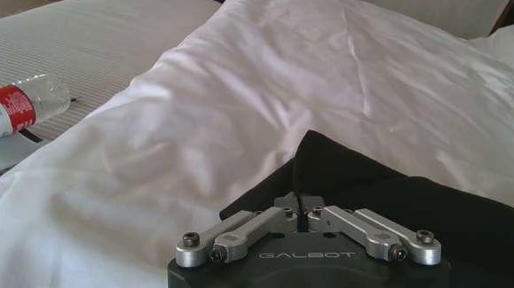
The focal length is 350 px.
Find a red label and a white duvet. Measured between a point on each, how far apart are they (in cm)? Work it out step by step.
Red label: at (19, 106), depth ~ 46.2 cm
White duvet: at (295, 58), depth ~ 57.7 cm
Gap in the image plane ~ 38.2 cm
Depth gap = 57.7 - 46.2 = 11.5 cm
Distance = sqrt(gap in the image plane**2 + depth gap**2) = sqrt(38.2**2 + 11.5**2) = 39.9 cm
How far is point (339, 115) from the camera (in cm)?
43.3
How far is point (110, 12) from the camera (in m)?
1.01
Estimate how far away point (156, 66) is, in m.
0.46
